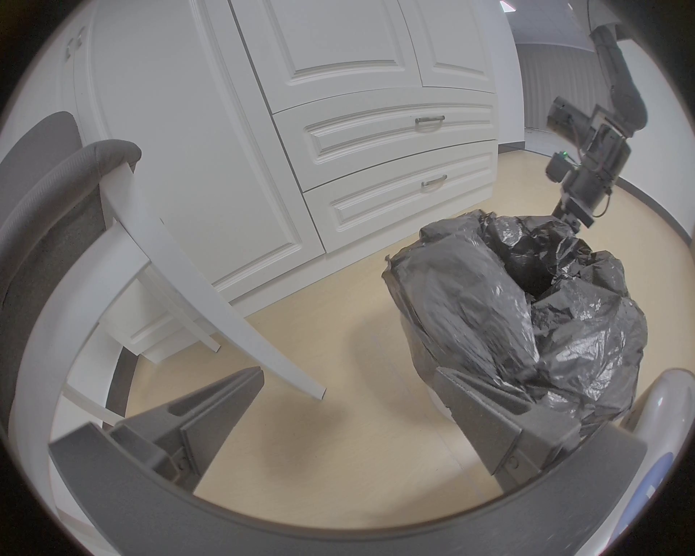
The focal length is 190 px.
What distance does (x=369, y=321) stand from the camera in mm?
428

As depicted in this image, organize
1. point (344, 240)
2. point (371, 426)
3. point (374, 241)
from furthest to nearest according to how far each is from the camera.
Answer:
point (374, 241)
point (344, 240)
point (371, 426)

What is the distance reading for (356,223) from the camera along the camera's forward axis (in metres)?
0.506

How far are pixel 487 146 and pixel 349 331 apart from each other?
2.661 ft

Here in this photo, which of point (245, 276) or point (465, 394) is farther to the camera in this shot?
point (245, 276)

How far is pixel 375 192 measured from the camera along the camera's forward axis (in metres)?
0.477

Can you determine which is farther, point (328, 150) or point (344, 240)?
point (344, 240)

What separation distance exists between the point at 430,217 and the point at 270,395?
0.708 metres

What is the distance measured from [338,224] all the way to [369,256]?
6.39 inches

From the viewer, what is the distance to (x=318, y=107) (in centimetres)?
30.5

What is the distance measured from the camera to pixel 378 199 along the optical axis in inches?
19.20

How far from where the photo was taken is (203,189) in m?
0.310

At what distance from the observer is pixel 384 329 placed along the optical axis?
404 millimetres

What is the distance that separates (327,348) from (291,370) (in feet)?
0.543

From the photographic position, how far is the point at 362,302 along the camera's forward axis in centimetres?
47.3

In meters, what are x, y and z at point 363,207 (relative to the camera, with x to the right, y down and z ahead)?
(0.043, -0.191, 0.485)

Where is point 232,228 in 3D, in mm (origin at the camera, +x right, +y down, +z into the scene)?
(-264, -116, 383)

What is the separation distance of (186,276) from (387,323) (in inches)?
14.84

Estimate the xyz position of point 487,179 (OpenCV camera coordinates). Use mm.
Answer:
(579, -410, 603)

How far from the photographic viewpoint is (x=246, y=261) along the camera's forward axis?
1.454 ft

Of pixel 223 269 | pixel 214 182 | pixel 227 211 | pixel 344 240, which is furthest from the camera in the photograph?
pixel 344 240

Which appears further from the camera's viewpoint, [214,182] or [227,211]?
[227,211]

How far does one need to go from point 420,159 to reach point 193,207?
59.0cm
